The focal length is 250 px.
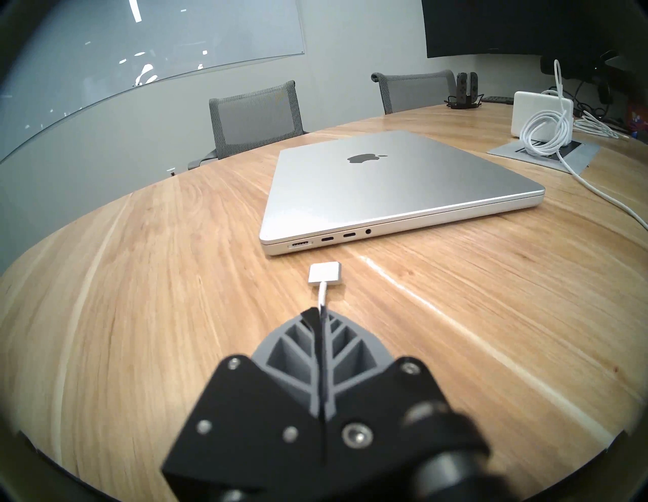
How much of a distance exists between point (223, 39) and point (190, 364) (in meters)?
2.519

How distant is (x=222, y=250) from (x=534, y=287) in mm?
209

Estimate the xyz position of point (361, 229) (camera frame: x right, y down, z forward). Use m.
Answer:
(0.027, -0.013, 0.165)

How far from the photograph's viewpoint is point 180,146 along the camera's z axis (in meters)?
1.922

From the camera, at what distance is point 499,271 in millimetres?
127

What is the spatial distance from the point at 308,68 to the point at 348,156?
2448 mm

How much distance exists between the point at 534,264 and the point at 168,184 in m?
0.554

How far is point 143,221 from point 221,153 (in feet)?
3.633

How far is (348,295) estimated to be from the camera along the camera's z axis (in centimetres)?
13.2

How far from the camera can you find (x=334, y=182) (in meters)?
0.239

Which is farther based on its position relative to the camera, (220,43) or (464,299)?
(220,43)

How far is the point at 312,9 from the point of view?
190.4cm

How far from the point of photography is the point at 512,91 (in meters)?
0.922

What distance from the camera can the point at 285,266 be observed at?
0.164 meters

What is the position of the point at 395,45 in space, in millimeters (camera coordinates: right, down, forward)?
(451, -1256, 1338)

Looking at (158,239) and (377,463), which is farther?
(158,239)

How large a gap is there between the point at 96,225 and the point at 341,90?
2560mm

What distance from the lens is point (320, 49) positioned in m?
2.051

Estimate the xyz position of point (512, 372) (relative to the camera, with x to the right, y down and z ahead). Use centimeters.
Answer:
(7.3, 4.7, 8.2)

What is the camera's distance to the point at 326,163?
30.2 cm

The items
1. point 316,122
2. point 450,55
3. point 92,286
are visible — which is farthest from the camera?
point 316,122

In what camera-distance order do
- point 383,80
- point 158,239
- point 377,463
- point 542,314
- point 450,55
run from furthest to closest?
1. point 450,55
2. point 383,80
3. point 158,239
4. point 542,314
5. point 377,463
